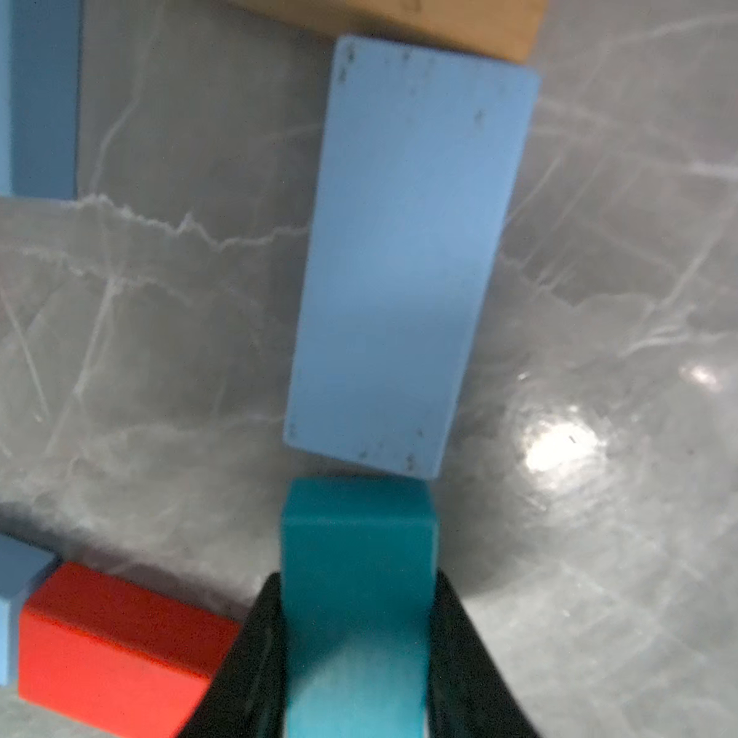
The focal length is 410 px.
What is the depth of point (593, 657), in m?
0.096
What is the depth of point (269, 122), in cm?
7.4
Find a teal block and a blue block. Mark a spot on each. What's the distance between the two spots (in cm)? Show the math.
Teal block: at (357, 526), depth ≈ 7.7 cm
Blue block: at (427, 114), depth ≈ 5.9 cm
Gap across the image ≈ 6.2 cm
Depth gap = 7.7 - 5.9 = 1.8 cm
Total distance = √(gap across the image² + depth gap²) = √(6.2² + 1.8²) = 6.5 cm
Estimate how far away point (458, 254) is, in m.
0.063
